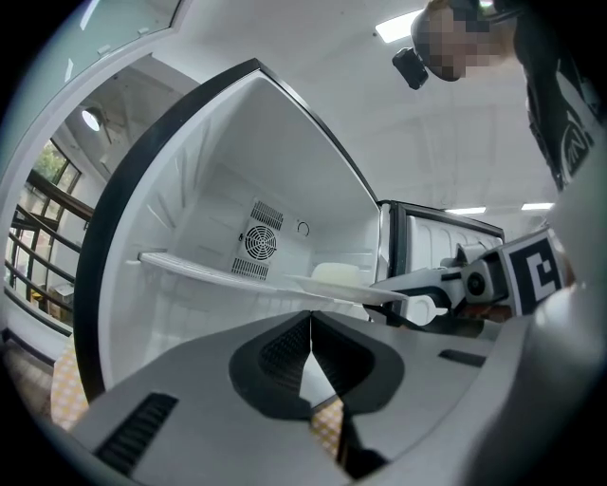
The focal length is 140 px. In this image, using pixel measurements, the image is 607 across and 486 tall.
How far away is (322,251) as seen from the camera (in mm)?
420

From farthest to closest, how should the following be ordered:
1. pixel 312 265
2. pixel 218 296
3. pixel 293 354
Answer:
pixel 312 265 > pixel 218 296 > pixel 293 354

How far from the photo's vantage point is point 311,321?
0.100 metres

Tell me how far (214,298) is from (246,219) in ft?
0.604

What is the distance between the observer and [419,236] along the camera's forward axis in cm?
28.8

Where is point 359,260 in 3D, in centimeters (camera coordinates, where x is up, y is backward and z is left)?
(-4.3, -33.0, -13.0)

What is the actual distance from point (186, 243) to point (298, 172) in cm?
25.9

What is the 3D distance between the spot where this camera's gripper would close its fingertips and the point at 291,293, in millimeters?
302

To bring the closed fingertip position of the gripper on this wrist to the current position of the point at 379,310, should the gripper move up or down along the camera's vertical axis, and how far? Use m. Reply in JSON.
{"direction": "down", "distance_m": 0.022}

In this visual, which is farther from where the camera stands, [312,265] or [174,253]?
[312,265]

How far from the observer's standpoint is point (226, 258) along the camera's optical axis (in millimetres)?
277

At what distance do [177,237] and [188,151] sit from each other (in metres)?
0.189

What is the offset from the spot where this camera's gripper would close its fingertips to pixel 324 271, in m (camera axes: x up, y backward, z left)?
(0.018, -0.057, -0.015)

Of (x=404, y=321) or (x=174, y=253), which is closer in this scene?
(x=404, y=321)

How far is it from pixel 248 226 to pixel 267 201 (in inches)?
3.28

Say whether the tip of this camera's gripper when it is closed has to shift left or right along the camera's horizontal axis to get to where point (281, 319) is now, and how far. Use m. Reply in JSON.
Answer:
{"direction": "left", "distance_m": 0.025}

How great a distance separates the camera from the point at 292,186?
1.047 feet

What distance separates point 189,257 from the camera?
8.92 inches

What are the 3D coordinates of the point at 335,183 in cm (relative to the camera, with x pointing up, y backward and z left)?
(12.5, -28.7, -6.3)

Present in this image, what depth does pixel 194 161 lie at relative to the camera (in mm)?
124

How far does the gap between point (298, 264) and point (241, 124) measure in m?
0.353

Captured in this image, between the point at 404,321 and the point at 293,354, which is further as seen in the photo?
the point at 404,321

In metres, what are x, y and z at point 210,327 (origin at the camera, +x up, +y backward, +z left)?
(-0.175, -0.239, 0.197)

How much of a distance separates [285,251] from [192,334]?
293mm

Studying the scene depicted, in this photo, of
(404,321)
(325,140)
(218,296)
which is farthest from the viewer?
(218,296)

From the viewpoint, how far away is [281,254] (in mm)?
375

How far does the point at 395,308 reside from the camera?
0.802ft
